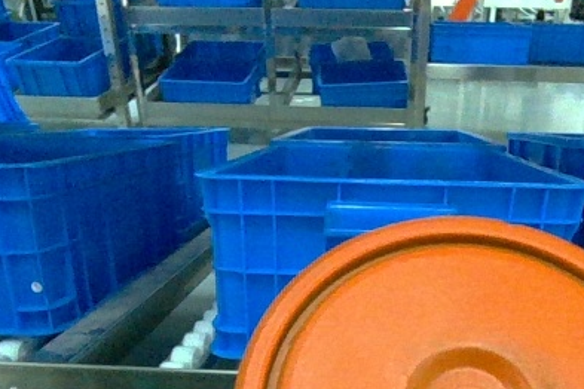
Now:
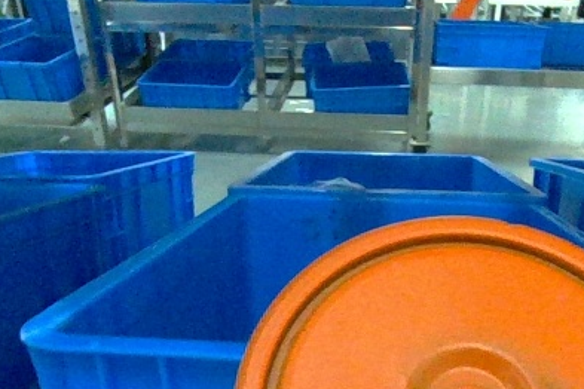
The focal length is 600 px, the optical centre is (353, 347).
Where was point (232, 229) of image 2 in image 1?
[276, 167]
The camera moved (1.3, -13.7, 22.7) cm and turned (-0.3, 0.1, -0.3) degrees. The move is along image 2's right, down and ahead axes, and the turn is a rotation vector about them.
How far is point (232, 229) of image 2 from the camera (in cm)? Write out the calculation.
In image 1: (276, 167)
Lens distortion: small
Without the rotation = (276, 167) rotated by (0.3, -0.1, 0.3) degrees = (276, 163)
Parallax in y = 163 - 229 = -66 px
Pixels from centre = 163 - 347 = -184 px
Depth = (focal length * move down - pixels from centre * move ahead) / parallax = (600 * (-13.7) - (-184) * 22.7) / (-66) = (-8220 - (-4176.8)) / (-66) = -4043.2 / (-66) = 61.3 cm
